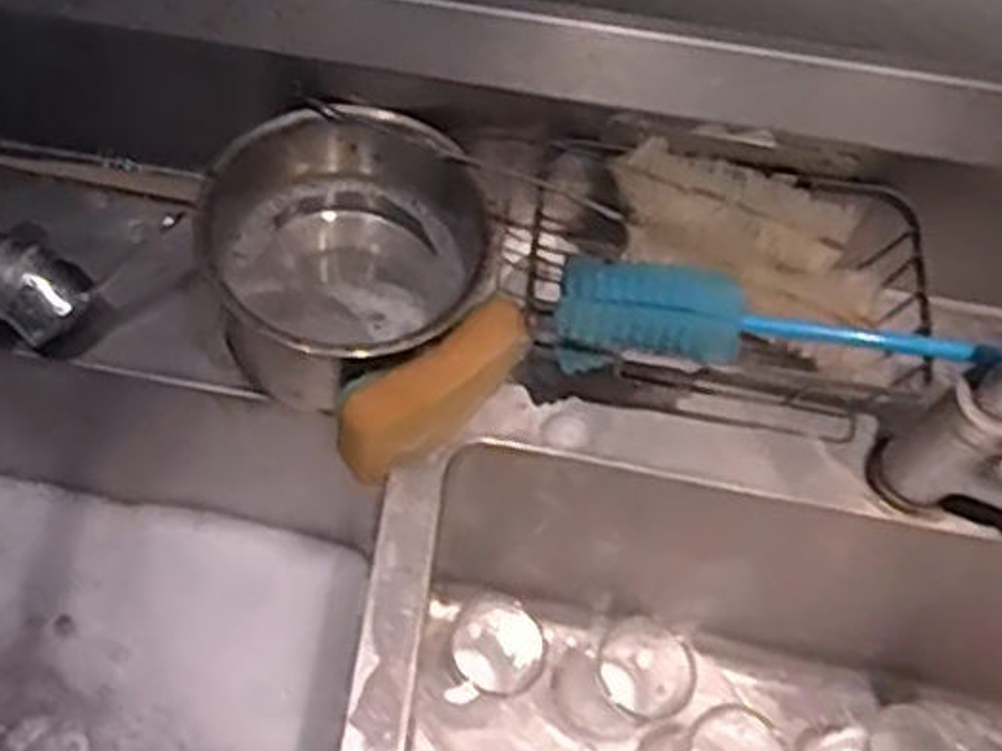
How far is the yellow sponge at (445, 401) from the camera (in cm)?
59.1
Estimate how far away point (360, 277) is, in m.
0.58
